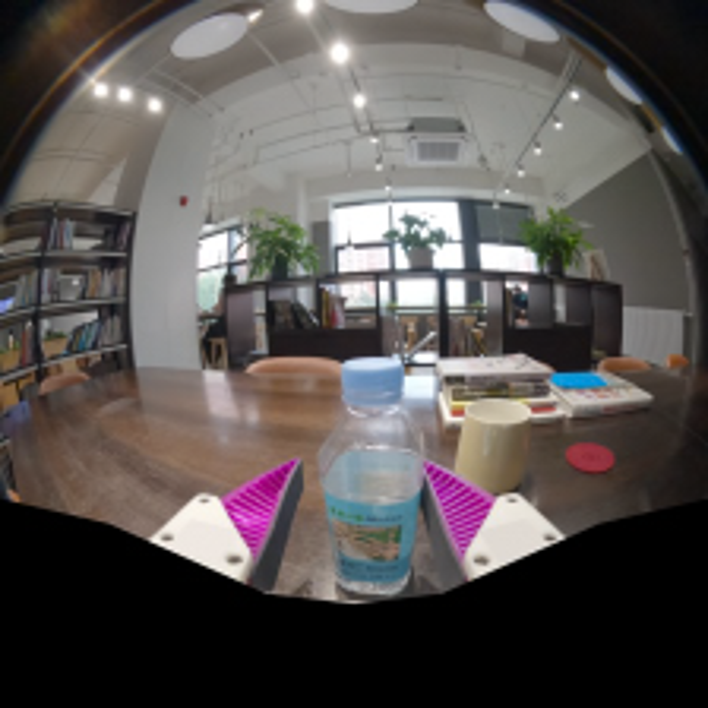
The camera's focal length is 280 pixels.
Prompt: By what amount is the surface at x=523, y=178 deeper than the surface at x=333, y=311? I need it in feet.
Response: 8.7

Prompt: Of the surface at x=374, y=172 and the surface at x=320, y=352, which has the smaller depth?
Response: surface at x=320, y=352

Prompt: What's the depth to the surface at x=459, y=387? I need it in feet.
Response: 1.6

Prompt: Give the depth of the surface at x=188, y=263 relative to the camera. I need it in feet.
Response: 8.4

